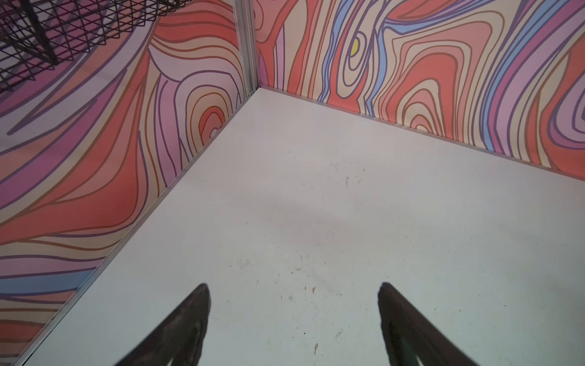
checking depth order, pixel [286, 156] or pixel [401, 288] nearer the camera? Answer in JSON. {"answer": "pixel [401, 288]"}
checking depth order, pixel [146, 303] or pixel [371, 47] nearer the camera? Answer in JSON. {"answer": "pixel [146, 303]"}
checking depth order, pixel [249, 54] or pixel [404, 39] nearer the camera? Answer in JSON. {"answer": "pixel [404, 39]"}
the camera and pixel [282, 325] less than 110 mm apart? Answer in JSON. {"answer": false}
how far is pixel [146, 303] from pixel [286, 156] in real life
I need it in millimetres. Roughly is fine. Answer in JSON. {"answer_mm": 325}
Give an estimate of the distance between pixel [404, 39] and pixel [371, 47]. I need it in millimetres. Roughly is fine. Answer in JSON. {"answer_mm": 65}
